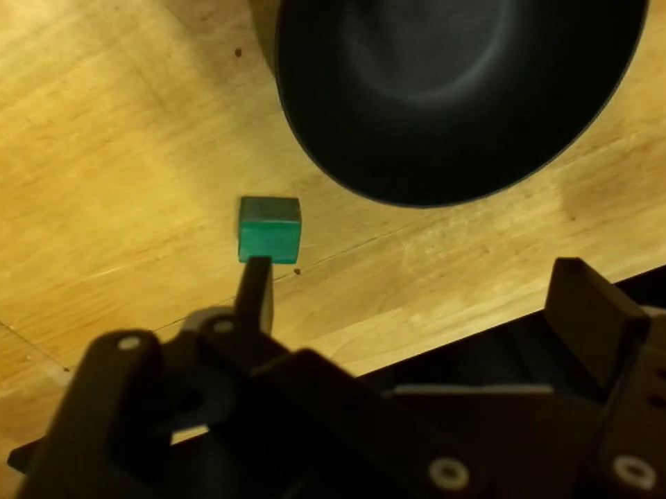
Depth reading at point column 651, row 353?
3.7 in.
How far is the bowl at column 458, row 139 away from the cube at column 269, row 229?
5.2 in.
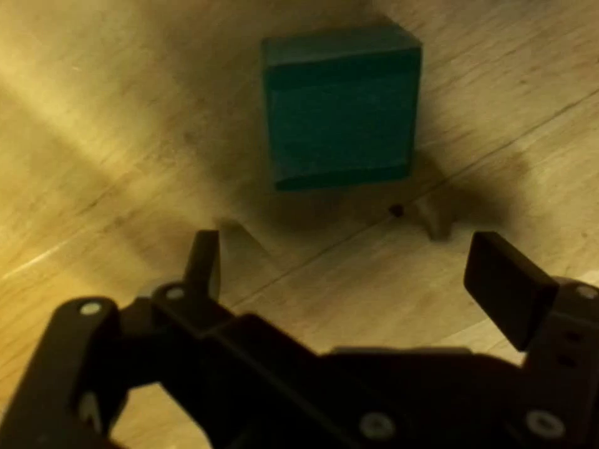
Depth reading at the green cube at column 343, row 119?
4.8 in.
How far is the green cube at column 343, row 119 away from point column 282, row 227?
2.5 in.
